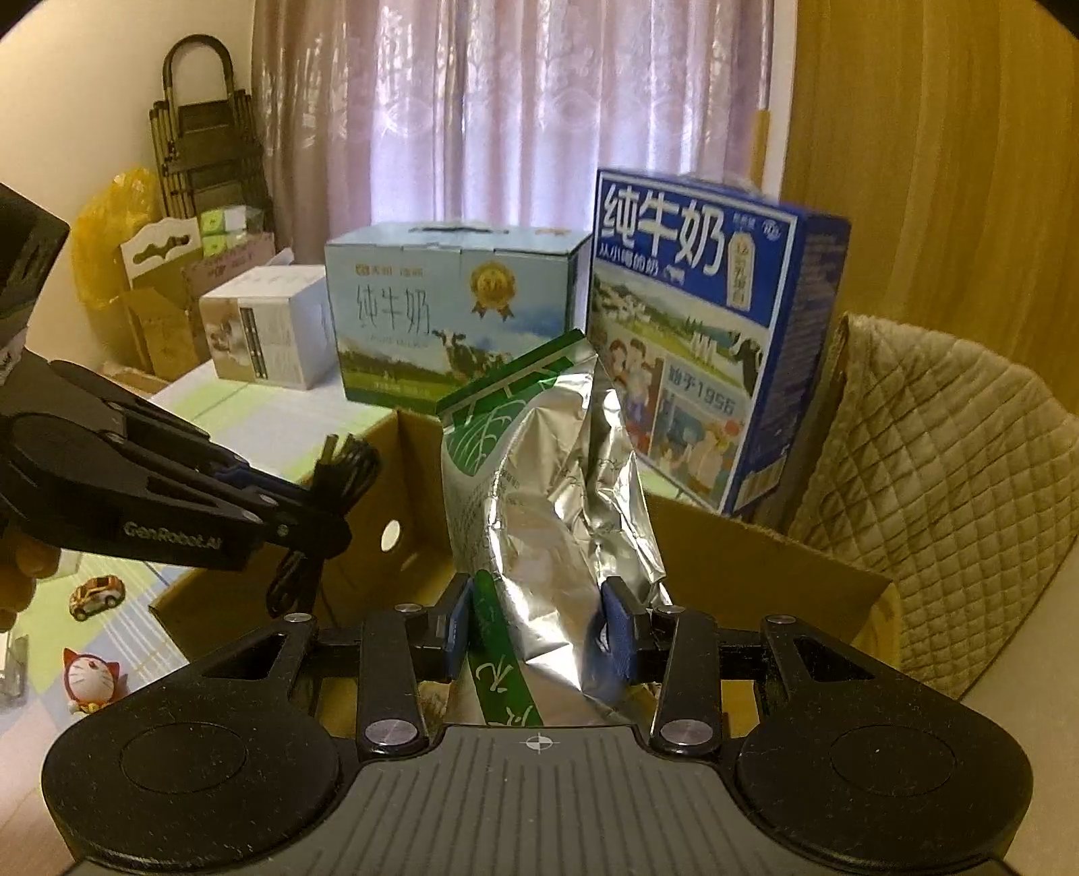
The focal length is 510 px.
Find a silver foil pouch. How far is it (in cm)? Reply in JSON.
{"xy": [541, 484], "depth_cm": 14.2}
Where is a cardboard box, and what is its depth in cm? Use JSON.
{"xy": [432, 305], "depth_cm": 48.3}
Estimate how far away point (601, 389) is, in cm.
16.9
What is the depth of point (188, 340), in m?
1.08
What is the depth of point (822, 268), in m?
0.32
